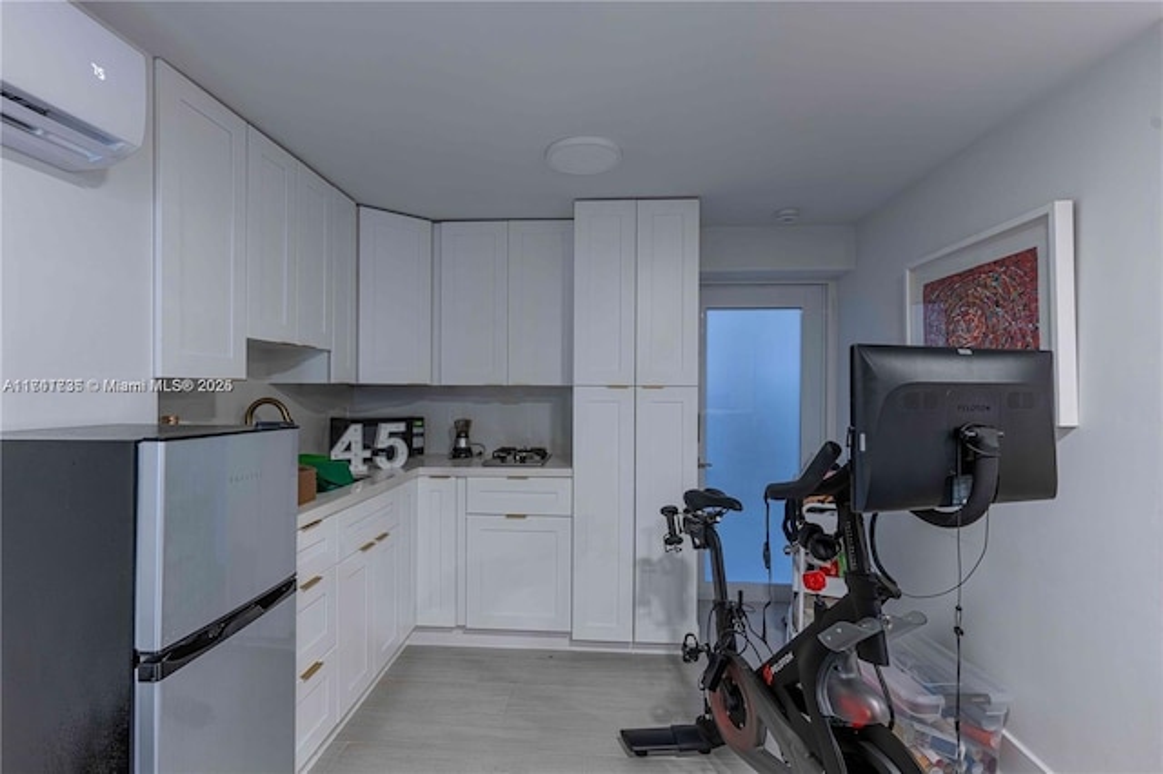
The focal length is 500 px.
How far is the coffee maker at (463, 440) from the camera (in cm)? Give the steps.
Endpoints: (461, 418), (461, 459)
Physical span ≈ 26.2 cm
Span in pixels = 459 - 418 = 41 px
Depth = focal length × physical span / span in pixels = 500 × 26.2 / 41 = 319.5 cm
